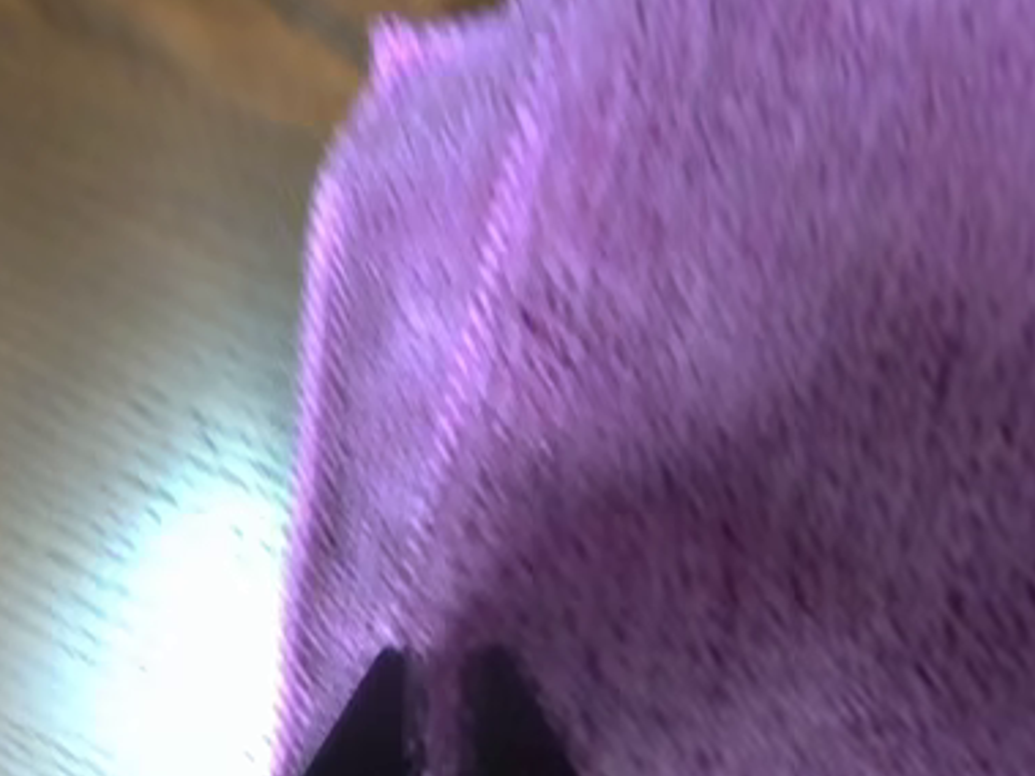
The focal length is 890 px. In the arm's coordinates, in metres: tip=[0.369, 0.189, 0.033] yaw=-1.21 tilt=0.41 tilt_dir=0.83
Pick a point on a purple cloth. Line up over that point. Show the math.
Purple cloth: at (812, 299)
Where the gripper would land: (470, 642)
Gap right in the image ~ 0.042 m
Gap up in the image ~ 0.045 m
Image right, in the arm's axes = (cos(yaw), sin(yaw)) = (cos(-1.21), sin(-1.21)) = (0.353, -0.936)
Image up, in the arm's axes = (-sin(yaw), cos(yaw)) = (0.936, 0.353)
Move = gap right * image right + gap up * image up = 0.042 * (0.353, -0.936) + 0.045 * (0.936, 0.353) = (0.057, -0.023) m
Target = tip + move = (0.369, 0.189) + (0.057, -0.023) = (0.426, 0.166) m
Distance to move = sqrt(0.057**2 + (-0.023)**2) = 0.061 m
Lined up to begin with (within 0.02 m)? 0.061 >= 0.02, so no
